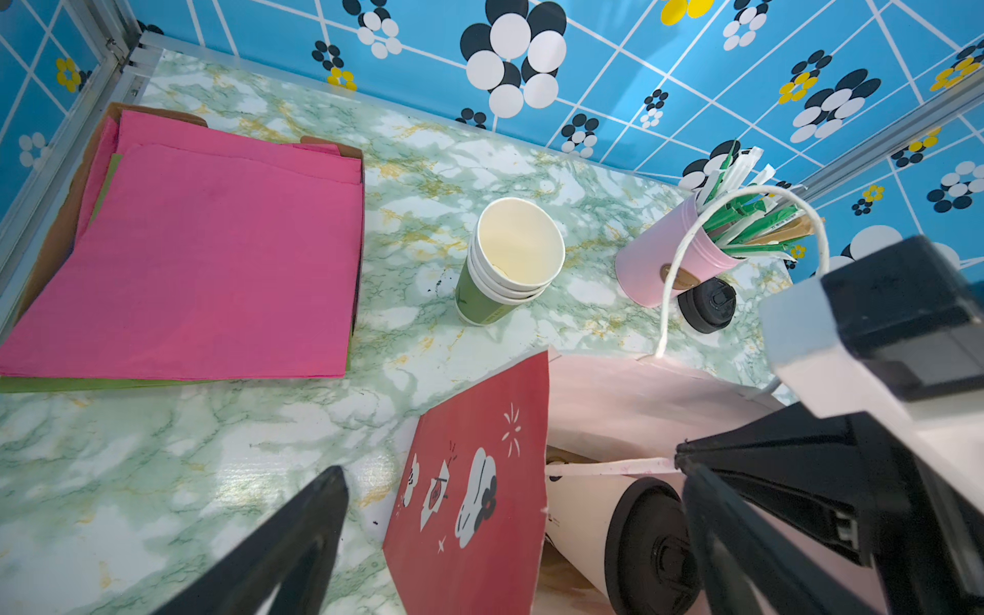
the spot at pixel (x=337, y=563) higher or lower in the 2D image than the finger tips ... Lower
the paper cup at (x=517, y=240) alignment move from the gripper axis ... Right 10 mm, down 29 mm
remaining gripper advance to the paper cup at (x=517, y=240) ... 273 mm
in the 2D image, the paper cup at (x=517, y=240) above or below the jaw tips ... Above
